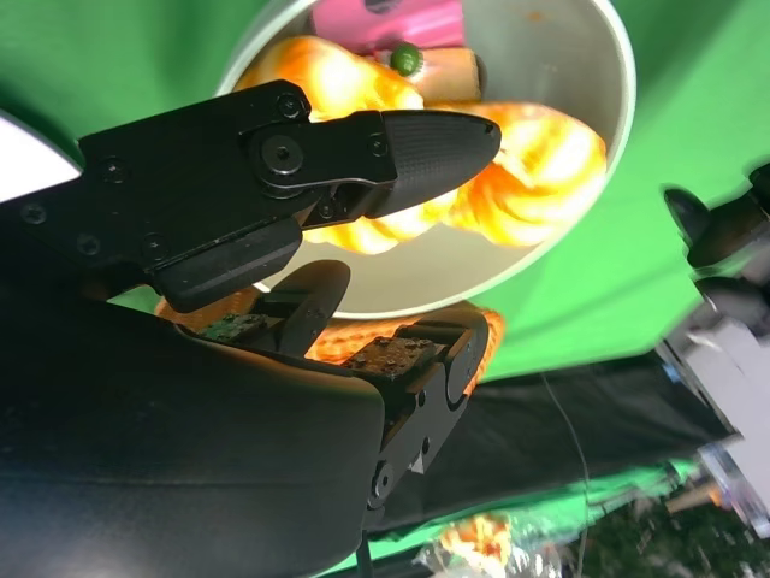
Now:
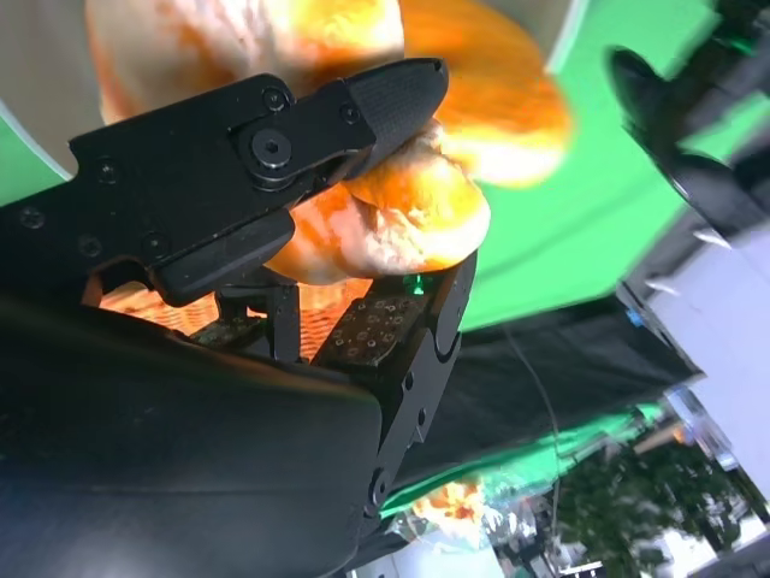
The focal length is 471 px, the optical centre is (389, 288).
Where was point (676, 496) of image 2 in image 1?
[711, 563]
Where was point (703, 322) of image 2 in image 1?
[745, 380]
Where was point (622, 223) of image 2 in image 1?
[662, 291]
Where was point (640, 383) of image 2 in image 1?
[675, 439]
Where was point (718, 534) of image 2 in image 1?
out of view
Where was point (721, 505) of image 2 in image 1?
[759, 575]
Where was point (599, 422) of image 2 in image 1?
[631, 473]
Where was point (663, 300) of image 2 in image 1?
[703, 356]
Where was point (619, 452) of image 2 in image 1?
[649, 507]
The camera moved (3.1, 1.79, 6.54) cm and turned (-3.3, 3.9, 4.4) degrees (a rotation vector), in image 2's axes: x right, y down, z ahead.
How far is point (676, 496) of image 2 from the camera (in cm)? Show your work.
Same point in image 1: (711, 563)
Lens distortion: small
Corrected for the turn = (711, 563) rotated by (3.3, -3.9, -4.4) degrees = (675, 495)
Disparity in x = 675 − 676 = -1 px, too small to triangulate
Depth by eye ≈ 378.4 cm
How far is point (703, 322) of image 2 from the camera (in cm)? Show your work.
Same point in image 1: (745, 380)
Lens distortion: small
Corrected for the turn = (745, 380) rotated by (3.3, -3.9, -4.4) degrees = (699, 324)
Disparity in x = 699 − 703 = -4 px, too small to triangulate
Depth by eye ≈ 231.0 cm
